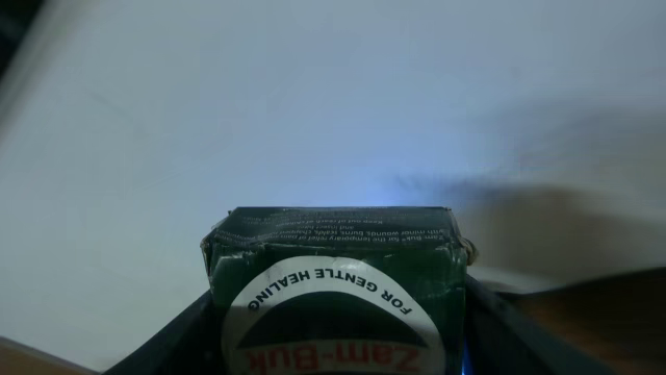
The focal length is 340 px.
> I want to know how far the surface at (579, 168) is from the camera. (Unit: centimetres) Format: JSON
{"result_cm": 20}
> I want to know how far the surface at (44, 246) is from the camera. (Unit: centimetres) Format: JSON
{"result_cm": 37}
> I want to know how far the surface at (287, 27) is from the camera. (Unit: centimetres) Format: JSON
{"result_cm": 18}
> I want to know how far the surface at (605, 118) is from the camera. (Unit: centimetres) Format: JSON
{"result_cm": 18}
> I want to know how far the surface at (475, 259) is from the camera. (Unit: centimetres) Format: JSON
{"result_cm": 28}
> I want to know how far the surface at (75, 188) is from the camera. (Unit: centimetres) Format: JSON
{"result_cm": 30}
